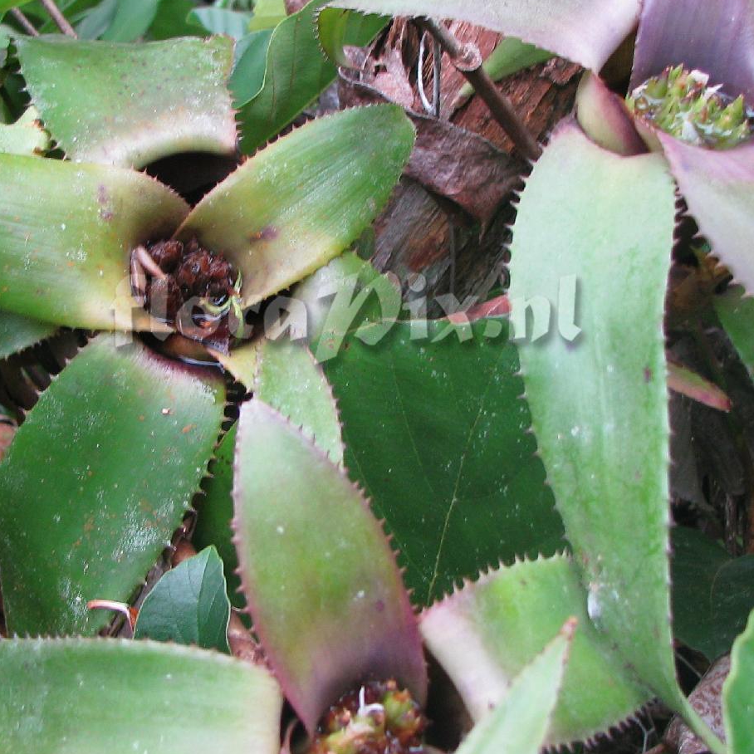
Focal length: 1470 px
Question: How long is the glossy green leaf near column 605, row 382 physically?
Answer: Around 23.8 cm long.

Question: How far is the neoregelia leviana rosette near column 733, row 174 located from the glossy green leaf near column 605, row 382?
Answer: They're about 11.8 cm apart.

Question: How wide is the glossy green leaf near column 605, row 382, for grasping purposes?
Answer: Best guess: 5.8 cm.

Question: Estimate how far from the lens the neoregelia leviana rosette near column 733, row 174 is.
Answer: 64.4 cm, roughly.

